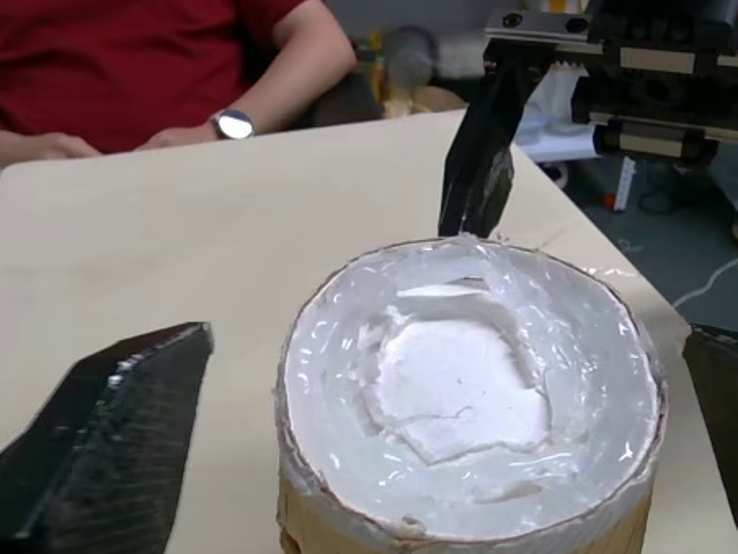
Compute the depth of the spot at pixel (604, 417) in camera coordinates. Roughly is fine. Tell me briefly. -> 3 inches, roughly.
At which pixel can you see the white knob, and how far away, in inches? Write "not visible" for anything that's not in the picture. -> not visible
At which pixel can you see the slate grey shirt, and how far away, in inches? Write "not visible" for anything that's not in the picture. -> not visible
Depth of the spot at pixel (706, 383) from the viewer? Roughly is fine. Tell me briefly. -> Looks like 4 inches.
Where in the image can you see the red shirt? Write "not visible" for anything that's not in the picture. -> (92, 20)
